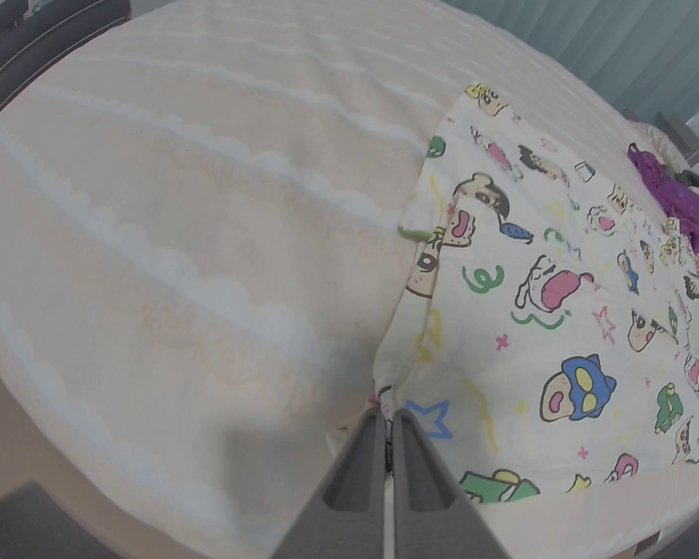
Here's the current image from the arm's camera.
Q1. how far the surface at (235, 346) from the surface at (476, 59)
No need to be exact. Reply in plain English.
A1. Straight-line distance, the surface at (235, 346) to the surface at (476, 59): 507 mm.

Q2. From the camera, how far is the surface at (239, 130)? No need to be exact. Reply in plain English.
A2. Measured from the camera, the surface at (239, 130) is 146 mm away.

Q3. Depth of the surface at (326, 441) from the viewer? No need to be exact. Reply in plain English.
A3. Seen from the camera, the surface at (326, 441) lies at a depth of 85 mm.

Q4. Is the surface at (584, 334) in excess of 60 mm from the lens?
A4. yep

